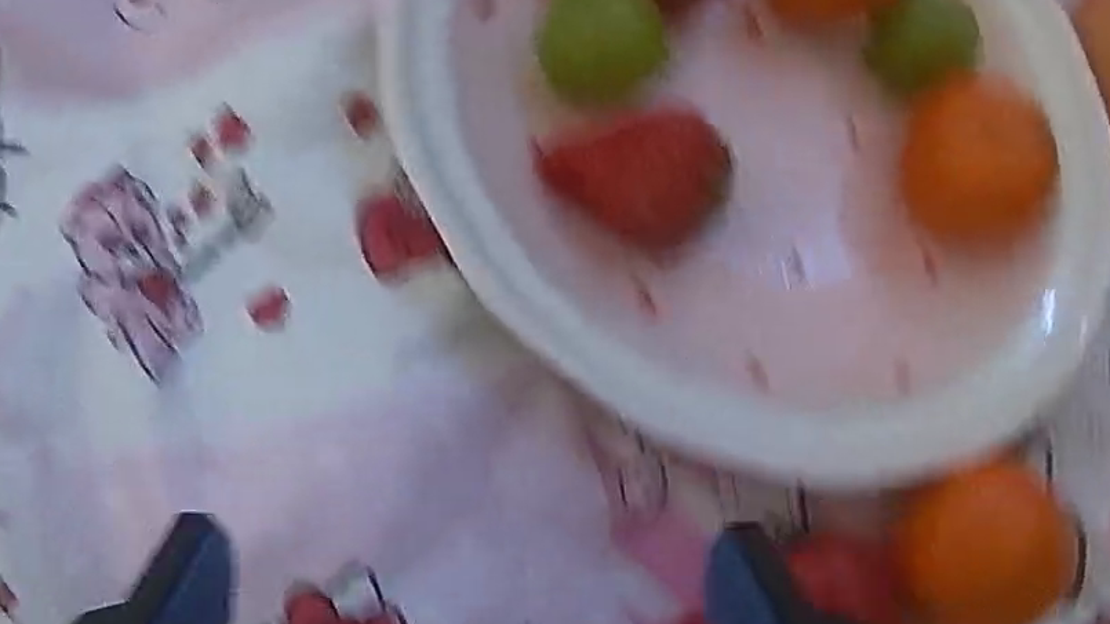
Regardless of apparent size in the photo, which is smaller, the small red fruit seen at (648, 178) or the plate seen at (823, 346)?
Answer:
the small red fruit
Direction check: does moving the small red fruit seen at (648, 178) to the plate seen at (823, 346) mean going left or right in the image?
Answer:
right
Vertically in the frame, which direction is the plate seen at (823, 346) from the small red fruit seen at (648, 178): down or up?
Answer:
down
